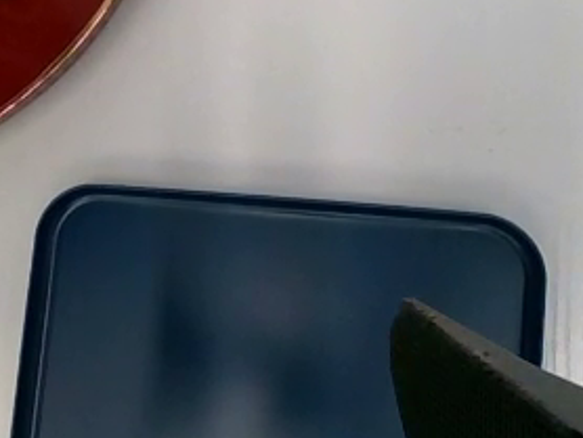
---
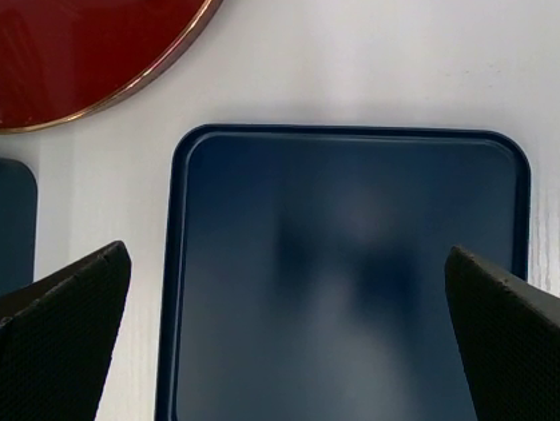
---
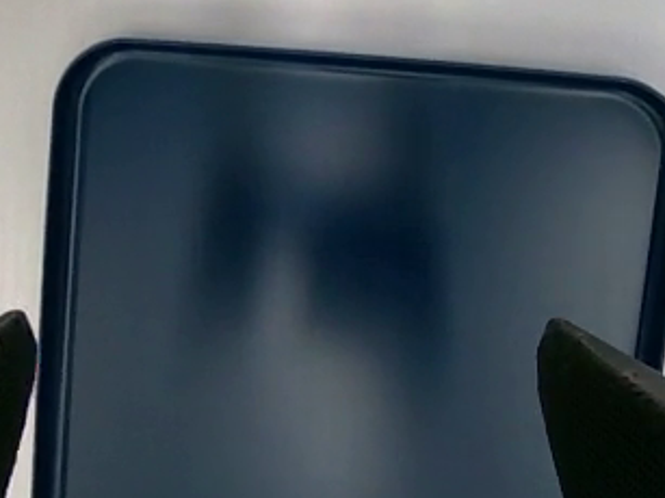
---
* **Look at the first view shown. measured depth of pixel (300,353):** 30.7 centimeters
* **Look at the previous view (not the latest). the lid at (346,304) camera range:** 27.4 centimeters
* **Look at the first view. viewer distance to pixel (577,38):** 31.7 centimeters
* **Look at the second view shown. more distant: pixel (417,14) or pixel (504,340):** Pixel (417,14)
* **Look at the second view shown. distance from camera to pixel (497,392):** 11.3 centimeters
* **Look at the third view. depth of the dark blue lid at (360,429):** 26.6 centimeters
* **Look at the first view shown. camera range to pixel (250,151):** 31.9 centimeters
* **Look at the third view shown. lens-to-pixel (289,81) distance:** 25.5 centimeters
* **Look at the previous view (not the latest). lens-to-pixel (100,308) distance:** 13.1 centimeters
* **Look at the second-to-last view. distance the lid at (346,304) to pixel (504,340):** 16.7 centimeters
